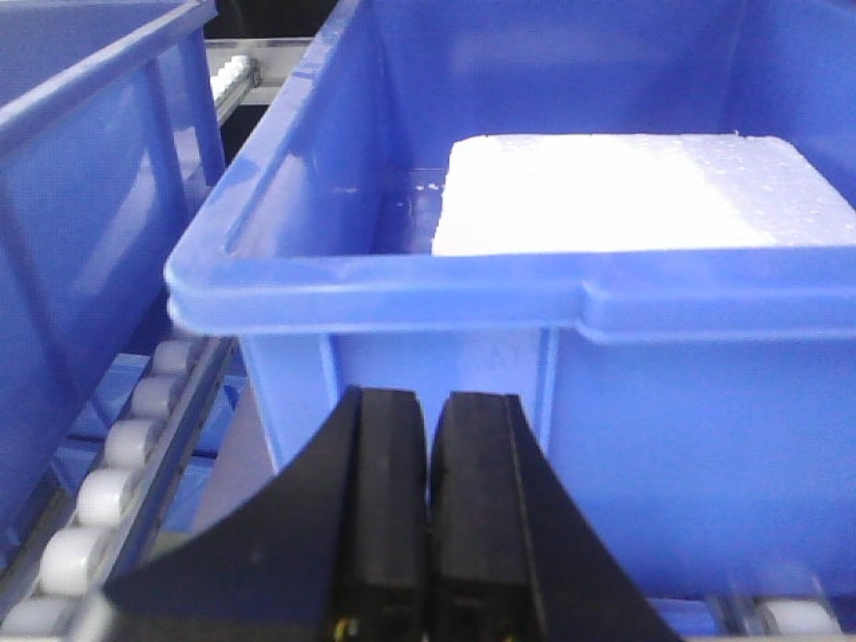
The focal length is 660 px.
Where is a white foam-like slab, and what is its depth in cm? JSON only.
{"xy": [642, 194], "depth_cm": 42.0}
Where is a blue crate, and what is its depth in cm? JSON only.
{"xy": [535, 296], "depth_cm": 17.5}
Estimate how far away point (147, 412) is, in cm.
39.1
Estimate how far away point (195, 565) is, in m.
0.070
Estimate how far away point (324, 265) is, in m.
0.185
